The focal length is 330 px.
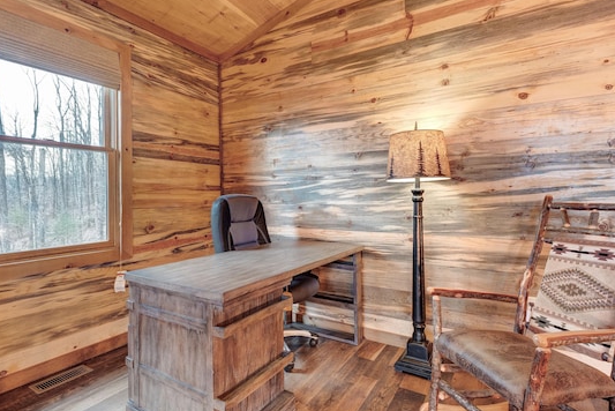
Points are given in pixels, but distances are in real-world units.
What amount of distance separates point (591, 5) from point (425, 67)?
917 millimetres

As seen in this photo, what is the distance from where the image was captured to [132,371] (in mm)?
1594

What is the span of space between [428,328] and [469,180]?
42.7 inches

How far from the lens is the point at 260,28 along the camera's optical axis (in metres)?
2.94

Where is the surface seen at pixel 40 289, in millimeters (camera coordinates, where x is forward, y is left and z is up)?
(2044, 1687, -529)

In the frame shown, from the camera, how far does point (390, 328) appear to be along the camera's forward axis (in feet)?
8.22

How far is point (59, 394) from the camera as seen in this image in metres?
1.86

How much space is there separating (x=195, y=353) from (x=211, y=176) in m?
2.09

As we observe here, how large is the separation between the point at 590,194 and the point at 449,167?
2.51 feet

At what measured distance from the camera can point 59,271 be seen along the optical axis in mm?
2128

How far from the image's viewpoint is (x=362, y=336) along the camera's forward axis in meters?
2.60

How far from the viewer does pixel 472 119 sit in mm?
2189

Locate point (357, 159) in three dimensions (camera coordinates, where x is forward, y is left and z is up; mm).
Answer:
(2580, -391, 361)

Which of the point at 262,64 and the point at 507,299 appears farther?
the point at 262,64

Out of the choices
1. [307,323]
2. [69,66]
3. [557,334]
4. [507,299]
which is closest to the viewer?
[557,334]

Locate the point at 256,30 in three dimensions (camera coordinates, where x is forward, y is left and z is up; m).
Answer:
(2.96, 0.47, 1.60)

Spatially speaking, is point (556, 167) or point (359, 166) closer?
point (556, 167)

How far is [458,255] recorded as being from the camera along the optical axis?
2.26 meters

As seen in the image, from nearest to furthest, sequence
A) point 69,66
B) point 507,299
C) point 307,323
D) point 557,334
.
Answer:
point 557,334
point 507,299
point 69,66
point 307,323

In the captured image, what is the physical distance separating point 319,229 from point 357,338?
2.95ft

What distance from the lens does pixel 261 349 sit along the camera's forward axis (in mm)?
1575

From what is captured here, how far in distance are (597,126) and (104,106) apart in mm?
3216
